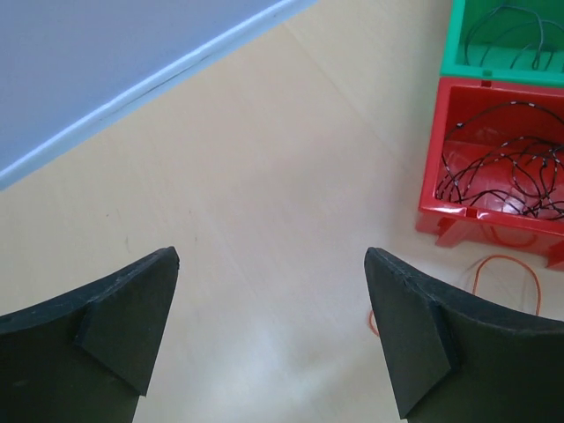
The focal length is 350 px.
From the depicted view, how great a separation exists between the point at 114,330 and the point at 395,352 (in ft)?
0.289

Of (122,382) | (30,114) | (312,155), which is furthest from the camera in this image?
(30,114)

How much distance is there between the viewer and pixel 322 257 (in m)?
0.325

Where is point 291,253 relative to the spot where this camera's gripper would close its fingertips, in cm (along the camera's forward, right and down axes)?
(18.3, 1.2, 1.9)

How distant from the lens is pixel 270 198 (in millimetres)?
355

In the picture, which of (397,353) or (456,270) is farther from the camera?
(456,270)

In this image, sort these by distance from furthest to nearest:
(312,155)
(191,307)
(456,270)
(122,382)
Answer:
(312,155) > (191,307) > (456,270) > (122,382)

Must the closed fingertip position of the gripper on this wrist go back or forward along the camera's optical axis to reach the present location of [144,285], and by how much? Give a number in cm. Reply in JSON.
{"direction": "back", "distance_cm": 3.4}

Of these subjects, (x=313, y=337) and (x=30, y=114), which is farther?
(x=30, y=114)

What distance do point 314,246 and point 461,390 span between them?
258mm

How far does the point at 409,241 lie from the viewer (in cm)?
31.6

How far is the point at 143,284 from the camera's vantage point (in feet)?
0.378

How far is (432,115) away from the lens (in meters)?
0.352

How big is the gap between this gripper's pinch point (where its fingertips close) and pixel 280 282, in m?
0.182

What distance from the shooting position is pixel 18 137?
42.8 centimetres

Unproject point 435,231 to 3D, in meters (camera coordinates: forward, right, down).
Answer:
(0.302, 0.133, 0.013)

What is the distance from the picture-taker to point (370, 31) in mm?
401

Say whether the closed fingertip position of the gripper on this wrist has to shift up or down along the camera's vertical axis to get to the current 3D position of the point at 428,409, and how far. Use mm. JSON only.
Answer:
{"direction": "down", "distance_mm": 34}

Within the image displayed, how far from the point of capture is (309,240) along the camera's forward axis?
0.333 meters

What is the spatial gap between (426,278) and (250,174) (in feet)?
0.929

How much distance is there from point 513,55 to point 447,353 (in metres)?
0.392

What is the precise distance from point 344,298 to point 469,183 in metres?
0.157

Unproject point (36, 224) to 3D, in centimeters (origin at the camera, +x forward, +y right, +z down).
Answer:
(40.0, -29.1, 0.9)

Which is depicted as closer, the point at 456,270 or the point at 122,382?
the point at 122,382

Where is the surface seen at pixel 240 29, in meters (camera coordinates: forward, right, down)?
(0.445, -0.058, -0.243)

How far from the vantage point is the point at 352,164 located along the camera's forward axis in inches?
13.81
